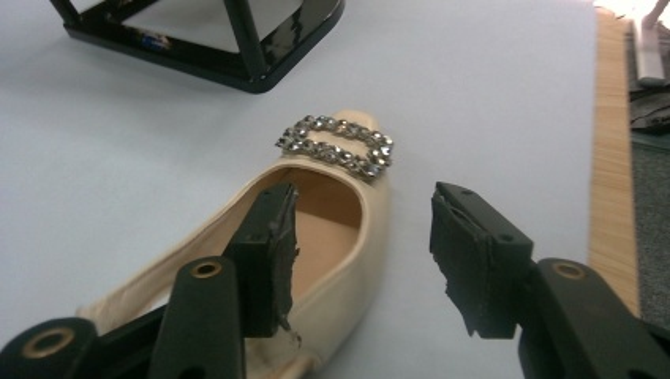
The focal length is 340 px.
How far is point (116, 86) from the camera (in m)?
0.30
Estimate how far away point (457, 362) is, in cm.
15.1
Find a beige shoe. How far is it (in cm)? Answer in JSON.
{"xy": [338, 177], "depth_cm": 16.0}
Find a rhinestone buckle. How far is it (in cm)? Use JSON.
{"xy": [365, 168], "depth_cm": 16.4}
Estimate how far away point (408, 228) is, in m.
0.19
